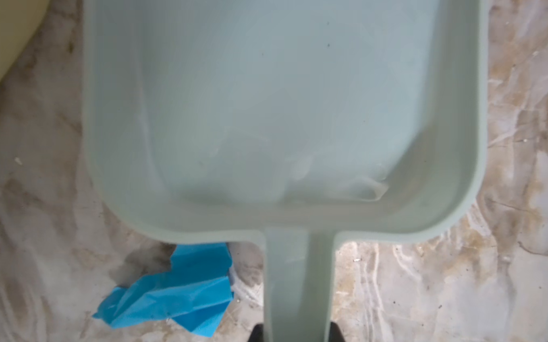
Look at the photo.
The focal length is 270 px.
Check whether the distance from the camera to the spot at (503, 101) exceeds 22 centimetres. no
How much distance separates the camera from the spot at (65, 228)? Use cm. From the look of it, the spot at (65, 228) is 13.9 centimetres from the camera.
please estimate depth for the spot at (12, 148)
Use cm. The distance from the camera to the spot at (12, 148) is 13.2 centimetres.
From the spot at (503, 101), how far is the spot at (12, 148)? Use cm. The distance separating the spot at (503, 101) and the spot at (12, 148) is roughly 22.0 centimetres.
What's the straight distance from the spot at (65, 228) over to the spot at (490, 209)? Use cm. The spot at (490, 209) lies at a distance from the spot at (65, 228) of about 20.7 centimetres.
